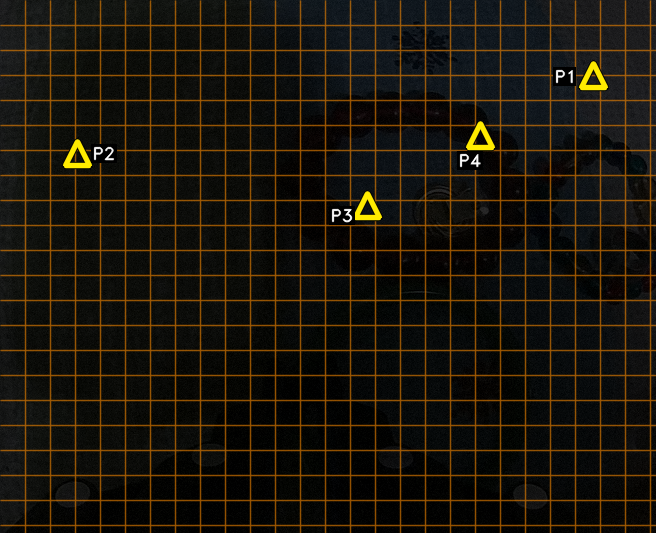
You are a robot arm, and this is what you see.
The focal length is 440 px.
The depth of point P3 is 128 millimetres.
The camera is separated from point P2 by 119 millimetres.
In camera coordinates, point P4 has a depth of 134 millimetres.
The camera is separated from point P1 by 142 millimetres.
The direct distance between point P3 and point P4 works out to 47 millimetres.
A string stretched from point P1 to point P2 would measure 193 millimetres.
